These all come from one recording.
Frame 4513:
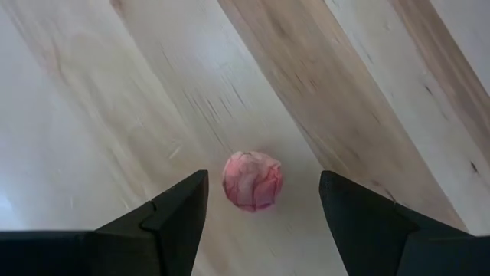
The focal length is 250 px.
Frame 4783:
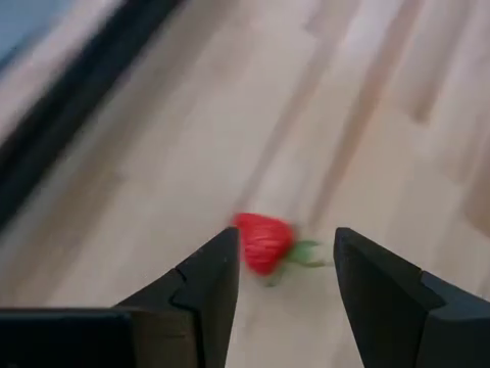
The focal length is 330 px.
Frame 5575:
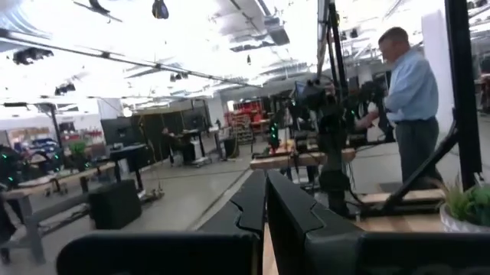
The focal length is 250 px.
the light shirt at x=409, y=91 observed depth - 1.700 meters
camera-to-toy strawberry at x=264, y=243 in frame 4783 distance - 0.177 meters
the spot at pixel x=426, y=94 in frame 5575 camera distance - 1.707 meters
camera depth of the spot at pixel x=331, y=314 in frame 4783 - 0.190 meters
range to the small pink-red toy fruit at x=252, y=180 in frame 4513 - 0.100 meters
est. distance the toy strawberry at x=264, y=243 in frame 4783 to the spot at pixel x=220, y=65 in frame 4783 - 0.106 meters
